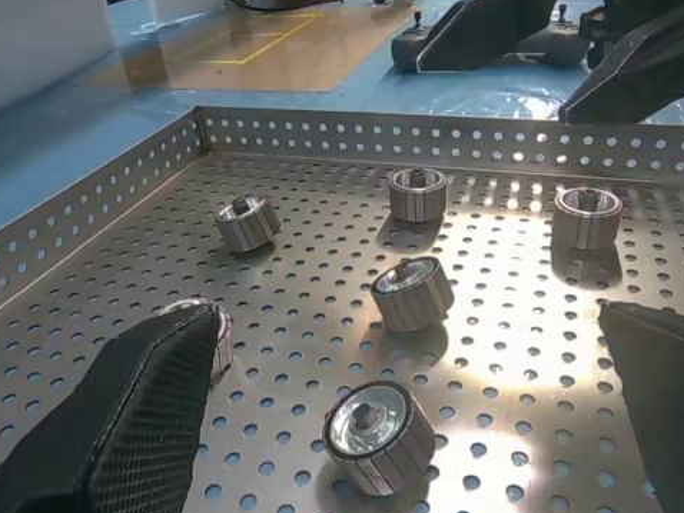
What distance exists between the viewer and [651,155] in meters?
0.356

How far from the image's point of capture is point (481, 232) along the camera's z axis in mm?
333

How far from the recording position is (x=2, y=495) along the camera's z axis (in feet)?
0.187

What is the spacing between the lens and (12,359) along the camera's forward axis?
0.271 meters

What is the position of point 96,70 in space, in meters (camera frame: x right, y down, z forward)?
(-0.327, -0.248, 0.753)

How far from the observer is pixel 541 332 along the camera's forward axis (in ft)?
0.846

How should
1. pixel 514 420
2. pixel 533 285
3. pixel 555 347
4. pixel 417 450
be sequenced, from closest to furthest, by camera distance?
pixel 417 450, pixel 514 420, pixel 555 347, pixel 533 285

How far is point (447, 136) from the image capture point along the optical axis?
0.400 metres

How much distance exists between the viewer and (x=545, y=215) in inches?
13.49

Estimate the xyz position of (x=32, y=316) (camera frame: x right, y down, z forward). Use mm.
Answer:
(-164, 32, 296)

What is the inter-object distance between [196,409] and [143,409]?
0.021 metres

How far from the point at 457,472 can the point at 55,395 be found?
17.9cm

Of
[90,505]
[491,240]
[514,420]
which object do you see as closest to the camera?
[90,505]

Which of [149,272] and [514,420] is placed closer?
[514,420]

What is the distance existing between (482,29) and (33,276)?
0.274 m

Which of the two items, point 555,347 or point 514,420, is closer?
point 514,420

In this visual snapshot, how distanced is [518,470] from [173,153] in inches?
13.46

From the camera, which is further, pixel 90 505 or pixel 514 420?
pixel 514 420

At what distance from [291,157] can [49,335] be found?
0.741ft

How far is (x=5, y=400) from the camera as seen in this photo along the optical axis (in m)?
0.251

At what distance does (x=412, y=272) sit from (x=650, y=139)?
208 millimetres

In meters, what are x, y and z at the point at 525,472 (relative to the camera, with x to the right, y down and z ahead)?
(0.065, 0.077, 0.195)

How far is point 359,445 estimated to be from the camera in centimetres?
19.2
